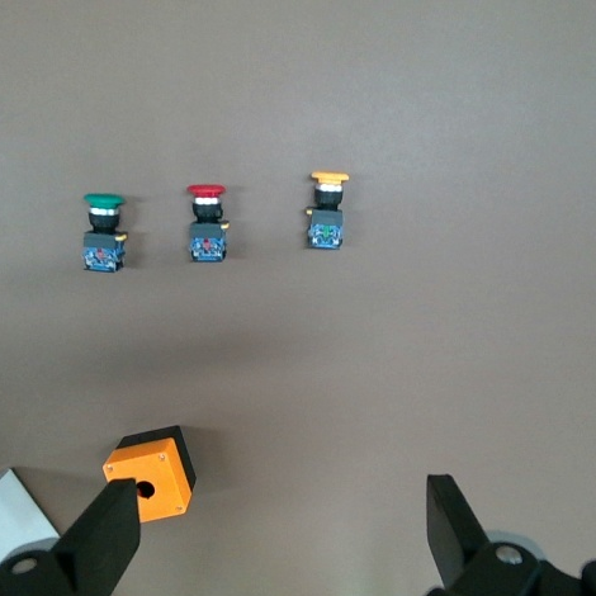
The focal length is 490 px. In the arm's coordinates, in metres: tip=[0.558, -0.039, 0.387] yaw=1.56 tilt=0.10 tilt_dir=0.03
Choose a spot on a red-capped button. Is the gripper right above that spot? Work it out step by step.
Red-capped button: pixel (206, 190)
Going straight down, the gripper lands at: (299, 284)
Error right in the picture: about -0.092 m
Error up in the picture: about 0.103 m
Picture right, in the arm's axes = (cos(yaw), sin(yaw)) = (cos(1.56), sin(1.56)) = (0.011, 1.000)
Picture up, in the arm's axes = (-sin(yaw), cos(yaw)) = (-1.000, 0.011)
Move = error right * picture right + error up * picture up = -0.092 * (0.011, 1.000) + 0.103 * (-1.000, 0.011) = (-0.104, -0.091) m
Goal = tip + move = (0.558, -0.039) + (-0.104, -0.091) = (0.454, -0.130) m
Length of the move = sqrt((-0.104)^2 + (-0.091)^2) = 0.138 m
Lined up (within 0.02 m)? 0.138 >= 0.02, so no
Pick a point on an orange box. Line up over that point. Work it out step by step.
Orange box: pixel (152, 457)
Going straight down, the gripper lands at: (299, 284)
Error right in the picture: about -0.160 m
Error up in the picture: about -0.174 m
Picture right, in the arm's axes = (cos(yaw), sin(yaw)) = (cos(1.56), sin(1.56)) = (0.011, 1.000)
Picture up, in the arm's axes = (-sin(yaw), cos(yaw)) = (-1.000, 0.011)
Move = error right * picture right + error up * picture up = -0.160 * (0.011, 1.000) + (-0.174) * (-1.000, 0.011) = (0.172, -0.162) m
Goal = tip + move = (0.558, -0.039) + (0.172, -0.162) = (0.730, -0.201) m
Length of the move = sqrt(0.172^2 + (-0.162)^2) = 0.236 m
Lined up before moving (within 0.02 m)? 0.236 >= 0.02, so no
